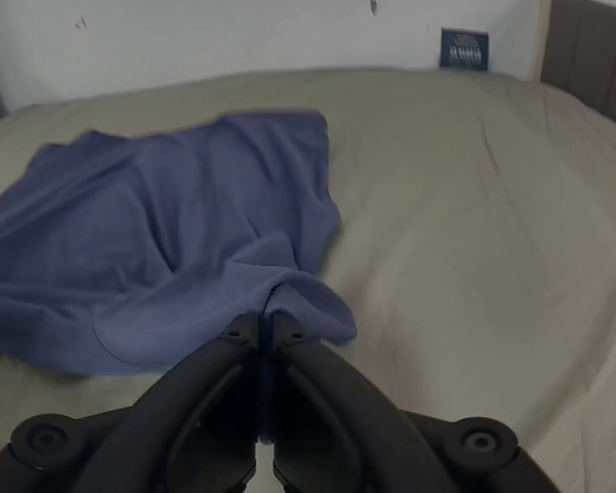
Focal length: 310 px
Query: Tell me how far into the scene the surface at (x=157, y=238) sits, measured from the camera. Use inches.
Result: Looks like 11.5 in.
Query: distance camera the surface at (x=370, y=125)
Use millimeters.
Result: About 480 mm from the camera.
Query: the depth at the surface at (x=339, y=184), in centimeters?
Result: Around 37.1 cm.
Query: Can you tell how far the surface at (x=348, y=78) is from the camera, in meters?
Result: About 0.672 m.
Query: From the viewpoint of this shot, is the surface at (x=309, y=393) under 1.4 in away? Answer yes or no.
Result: No
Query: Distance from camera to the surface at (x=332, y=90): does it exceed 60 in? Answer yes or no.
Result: No
